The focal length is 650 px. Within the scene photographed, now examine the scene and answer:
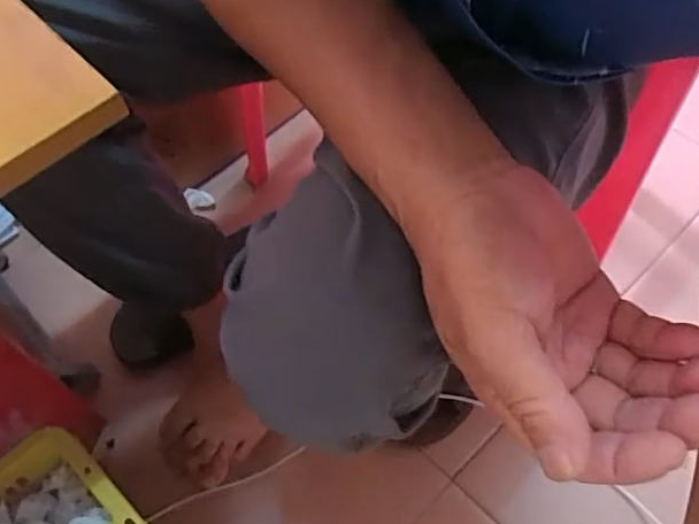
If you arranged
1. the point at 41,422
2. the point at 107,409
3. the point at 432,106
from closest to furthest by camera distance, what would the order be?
the point at 432,106
the point at 41,422
the point at 107,409

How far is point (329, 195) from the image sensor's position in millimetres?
297

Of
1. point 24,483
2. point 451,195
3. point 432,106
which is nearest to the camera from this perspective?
point 451,195

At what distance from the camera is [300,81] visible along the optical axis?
0.317 metres

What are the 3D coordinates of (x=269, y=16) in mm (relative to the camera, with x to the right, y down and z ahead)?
(-38, -115, 312)

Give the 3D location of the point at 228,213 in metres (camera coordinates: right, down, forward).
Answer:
(-0.169, -0.065, 0.897)

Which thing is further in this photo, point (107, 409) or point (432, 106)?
point (107, 409)

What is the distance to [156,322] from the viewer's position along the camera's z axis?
2.322 ft

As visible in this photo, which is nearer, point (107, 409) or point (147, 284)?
point (147, 284)

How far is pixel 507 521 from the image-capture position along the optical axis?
0.675 meters

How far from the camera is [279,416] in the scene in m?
0.286

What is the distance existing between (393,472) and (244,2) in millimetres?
530

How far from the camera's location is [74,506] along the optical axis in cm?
47.9

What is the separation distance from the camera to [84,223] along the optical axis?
1.782ft

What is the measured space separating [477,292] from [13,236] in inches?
31.54

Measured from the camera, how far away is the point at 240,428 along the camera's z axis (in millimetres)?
657

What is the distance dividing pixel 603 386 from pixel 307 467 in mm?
480

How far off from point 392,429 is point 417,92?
5.97 inches

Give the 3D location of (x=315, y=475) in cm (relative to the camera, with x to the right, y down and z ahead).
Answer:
(-3.7, 23.2, 68.5)

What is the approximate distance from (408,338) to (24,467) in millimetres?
361

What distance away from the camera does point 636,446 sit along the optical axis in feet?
0.762

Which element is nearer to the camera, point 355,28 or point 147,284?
point 355,28

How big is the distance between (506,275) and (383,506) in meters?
0.519
